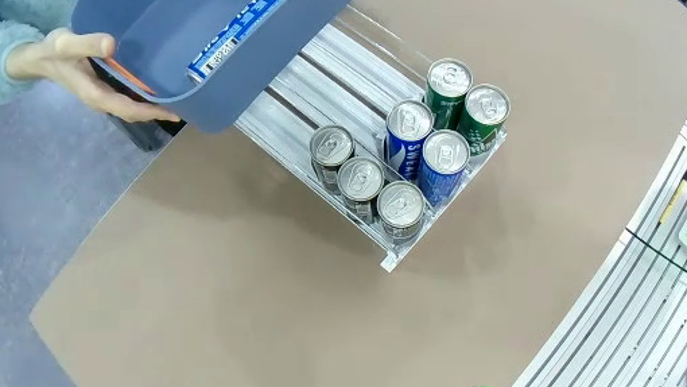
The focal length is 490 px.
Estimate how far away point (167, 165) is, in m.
0.687
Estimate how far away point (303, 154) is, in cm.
66.5
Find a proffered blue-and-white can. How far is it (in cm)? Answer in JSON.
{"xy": [411, 117], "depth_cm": 51.6}
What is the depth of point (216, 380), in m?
0.622
